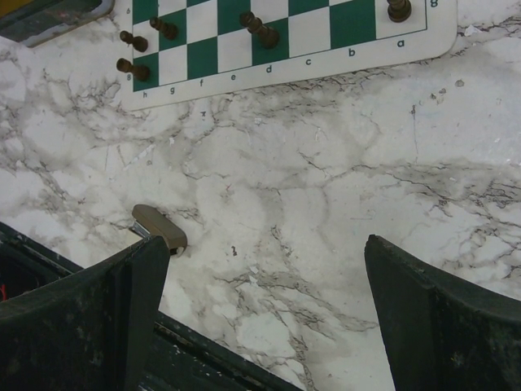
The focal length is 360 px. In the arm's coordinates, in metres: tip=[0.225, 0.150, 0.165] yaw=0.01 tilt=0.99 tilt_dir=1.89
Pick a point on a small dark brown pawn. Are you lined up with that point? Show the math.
Small dark brown pawn: pixel (168, 28)
Spot straight below the gripper: (351, 229)
Error right in the picture ≈ -0.176 m
Error up in the picture ≈ 0.201 m
Picture right, in the arm's axes = (cos(yaw), sin(yaw)) = (cos(0.01), sin(0.01)) = (1.000, 0.010)
Picture up, in the arm's axes = (-sin(yaw), cos(yaw)) = (-0.010, 1.000)
Move = error right * picture right + error up * picture up = -0.176 * (1.000, 0.010) + 0.201 * (-0.010, 1.000) = (-0.178, 0.199) m
New position = tip + move = (0.225, 0.150) + (-0.178, 0.199) = (0.047, 0.349) m
Distance to move = sqrt((-0.178)^2 + 0.199^2) = 0.267 m
Lined up (within 0.02 m)? 0.267 >= 0.02, so no
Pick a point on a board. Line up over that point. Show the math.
Board: pixel (340, 36)
Spot straight below the gripper: (351, 229)
Error right in the picture ≈ -0.003 m
Error up in the picture ≈ 0.158 m
Picture right, in the arm's axes = (cos(yaw), sin(yaw)) = (cos(0.01), sin(0.01)) = (1.000, 0.010)
Picture up, in the arm's axes = (-sin(yaw), cos(yaw)) = (-0.010, 1.000)
Move = error right * picture right + error up * picture up = -0.003 * (1.000, 0.010) + 0.158 * (-0.010, 1.000) = (-0.005, 0.158) m
New position = tip + move = (0.225, 0.150) + (-0.005, 0.158) = (0.220, 0.308) m
Distance to move = sqrt((-0.005)^2 + 0.158^2) = 0.158 m
Lined up before the move (within 0.02 m)? 0.158 >= 0.02, so no
